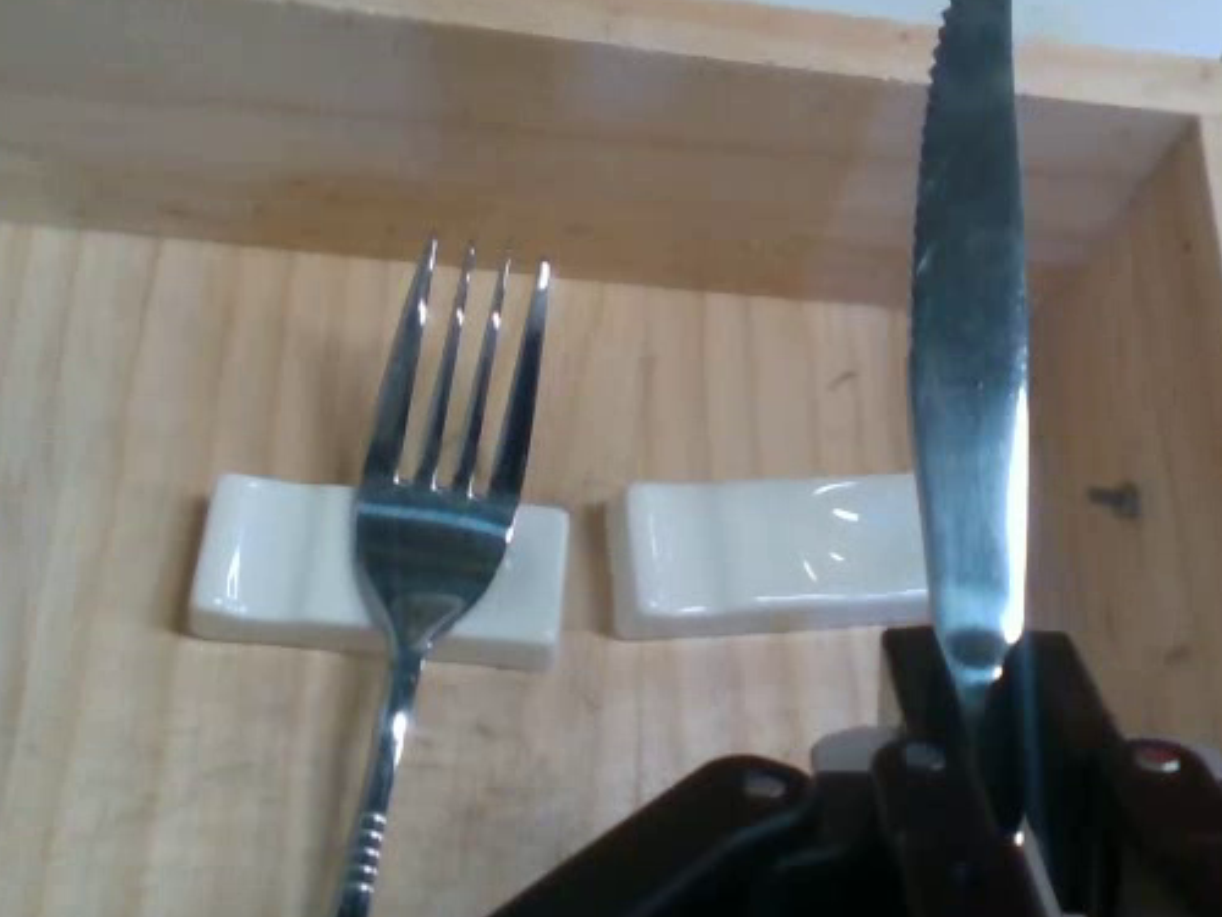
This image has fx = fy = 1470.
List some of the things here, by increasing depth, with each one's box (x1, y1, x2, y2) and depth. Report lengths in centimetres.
white ceramic cutlery rest: [188, 474, 569, 670], 30.0 cm
white ceramic cutlery rest: [609, 474, 929, 638], 32.3 cm

